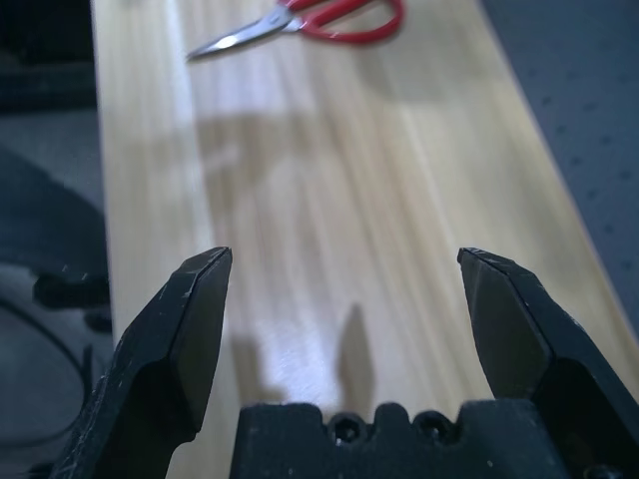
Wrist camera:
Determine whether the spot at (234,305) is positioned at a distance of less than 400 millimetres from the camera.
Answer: Yes
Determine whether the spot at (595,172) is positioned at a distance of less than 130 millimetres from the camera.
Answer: No
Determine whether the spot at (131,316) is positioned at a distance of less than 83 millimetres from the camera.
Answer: No
